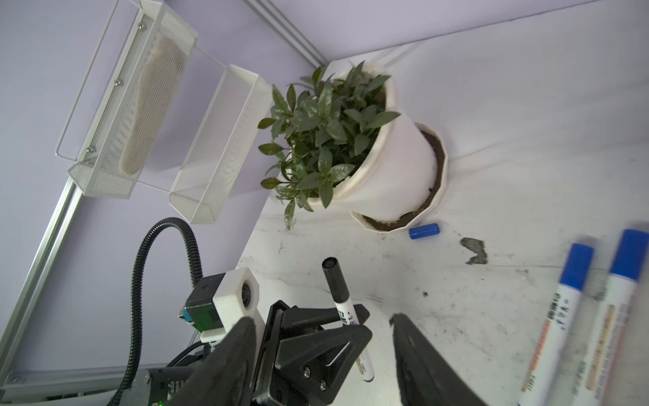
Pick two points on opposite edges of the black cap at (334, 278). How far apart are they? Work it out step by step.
Actual size ≈ 3.6 cm
Opposite edges: (327, 257), (343, 302)
Apparent size = sqrt((343 - 327)^2 + (302 - 257)^2) = 48 px
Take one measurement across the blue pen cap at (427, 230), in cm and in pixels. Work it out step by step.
Actual size ≈ 3.5 cm
Opposite edges: (409, 234), (438, 228)
Apparent size = sqrt((438 - 409)^2 + (234 - 228)^2) = 30 px
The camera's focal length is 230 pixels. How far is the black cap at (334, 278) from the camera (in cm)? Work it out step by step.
Depth = focal length * actual size / apparent size = 230 * 3.6 / 48 = 17.2 cm
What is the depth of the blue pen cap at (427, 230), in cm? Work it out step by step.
Depth = focal length * actual size / apparent size = 230 * 3.5 / 30 = 26.8 cm
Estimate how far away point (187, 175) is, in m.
0.57
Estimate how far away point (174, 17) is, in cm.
37.4
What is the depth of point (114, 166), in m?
0.40
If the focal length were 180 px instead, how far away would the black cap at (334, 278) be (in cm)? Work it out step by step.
Depth = focal length * actual size / apparent size = 180 * 3.6 / 48 = 13.5 cm
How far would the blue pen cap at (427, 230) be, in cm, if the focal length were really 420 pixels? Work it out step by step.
Depth = focal length * actual size / apparent size = 420 * 3.5 / 30 = 49.0 cm
